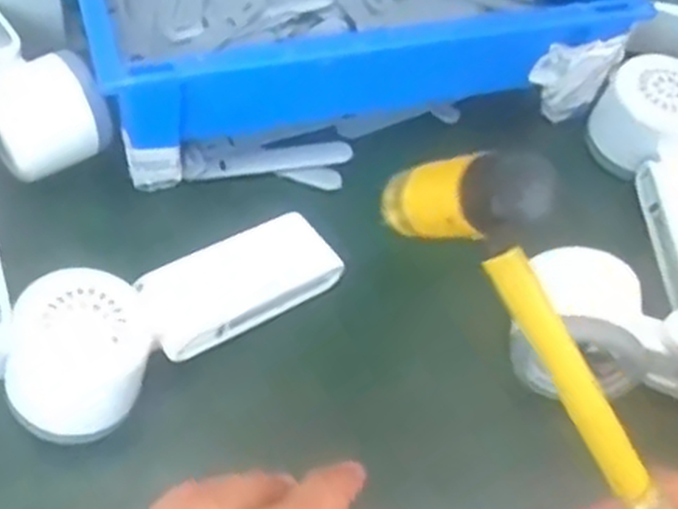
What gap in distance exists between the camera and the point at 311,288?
450mm

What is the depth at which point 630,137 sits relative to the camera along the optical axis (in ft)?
1.71

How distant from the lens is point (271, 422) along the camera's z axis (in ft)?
1.38

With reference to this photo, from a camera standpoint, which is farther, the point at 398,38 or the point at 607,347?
the point at 398,38

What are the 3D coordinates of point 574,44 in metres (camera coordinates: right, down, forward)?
(0.133, -0.120, 0.513)

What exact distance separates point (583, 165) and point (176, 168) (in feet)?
0.80

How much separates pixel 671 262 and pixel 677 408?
7.8 cm

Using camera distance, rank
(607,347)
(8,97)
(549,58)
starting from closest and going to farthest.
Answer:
1. (607,347)
2. (8,97)
3. (549,58)

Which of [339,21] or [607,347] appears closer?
[607,347]

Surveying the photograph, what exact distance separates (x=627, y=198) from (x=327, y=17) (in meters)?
0.20

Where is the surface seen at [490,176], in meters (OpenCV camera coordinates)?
(0.093, -0.049, 0.561)

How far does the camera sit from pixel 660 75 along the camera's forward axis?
51.8 cm

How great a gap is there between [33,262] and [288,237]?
0.13m

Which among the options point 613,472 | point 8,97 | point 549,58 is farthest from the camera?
point 549,58

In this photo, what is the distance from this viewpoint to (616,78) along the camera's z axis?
523mm

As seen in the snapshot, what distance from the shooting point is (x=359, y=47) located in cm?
44.8

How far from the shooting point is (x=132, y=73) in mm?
414

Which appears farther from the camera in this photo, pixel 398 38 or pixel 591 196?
pixel 591 196

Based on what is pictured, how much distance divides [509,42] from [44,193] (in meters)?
0.27

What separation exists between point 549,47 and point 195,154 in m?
0.21

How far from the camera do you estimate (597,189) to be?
0.54 meters

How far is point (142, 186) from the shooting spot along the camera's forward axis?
1.559 feet

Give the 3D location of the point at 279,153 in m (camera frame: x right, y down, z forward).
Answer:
(-0.034, -0.058, 0.504)
